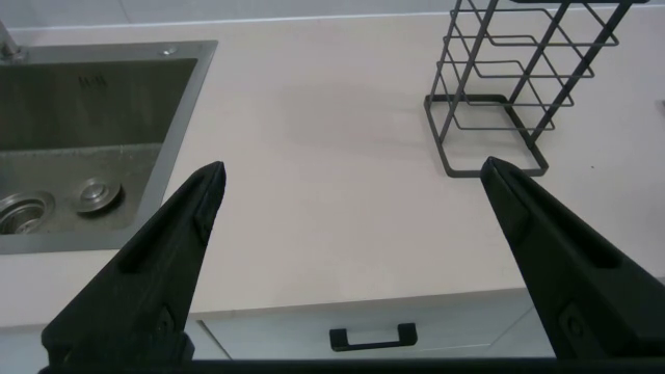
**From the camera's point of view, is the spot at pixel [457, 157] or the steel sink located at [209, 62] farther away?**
The steel sink located at [209, 62]

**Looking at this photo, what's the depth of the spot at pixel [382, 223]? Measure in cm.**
Around 33 cm

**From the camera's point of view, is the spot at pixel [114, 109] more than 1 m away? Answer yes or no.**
No

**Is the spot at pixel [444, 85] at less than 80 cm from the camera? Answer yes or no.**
Yes

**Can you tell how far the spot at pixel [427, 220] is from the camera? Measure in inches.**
Around 13 in

